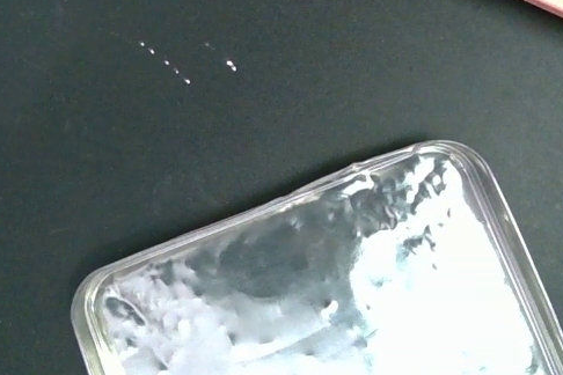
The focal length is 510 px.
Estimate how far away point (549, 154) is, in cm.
21.2
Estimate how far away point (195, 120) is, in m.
0.223
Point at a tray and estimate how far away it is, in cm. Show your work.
Position in the image: (358, 292)
Edges: (96, 271), (534, 271)
Size in pixels = 534 - 96 = 438 px
True size ≈ 18.5 cm
Distance from the camera = focal length · true size / size in pixels = 510 · 18.5 / 438 = 21.5 cm
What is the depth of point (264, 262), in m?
0.216
